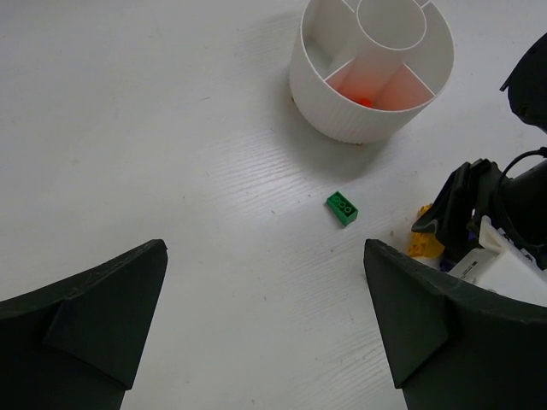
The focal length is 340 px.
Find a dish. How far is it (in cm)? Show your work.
Position in the image: (342, 116)
Edge pixels: (290, 72), (450, 72)
Apparent size = 450 - 290 = 160 px
Real size ≈ 15.2 cm
Depth = focal length × real size / apparent size = 340 × 15.2 / 160 = 32.3 cm
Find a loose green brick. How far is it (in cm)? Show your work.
Position in the image: (342, 209)
Edge pixels: (332, 194), (352, 221)
Apparent size = √((352 - 332)² + (221 - 194)²) = 34 px
Real size ≈ 3.5 cm
Depth = focal length × real size / apparent size = 340 × 3.5 / 34 = 35.0 cm
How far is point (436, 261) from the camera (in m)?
0.352
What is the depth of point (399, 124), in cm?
31.6
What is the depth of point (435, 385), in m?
0.085
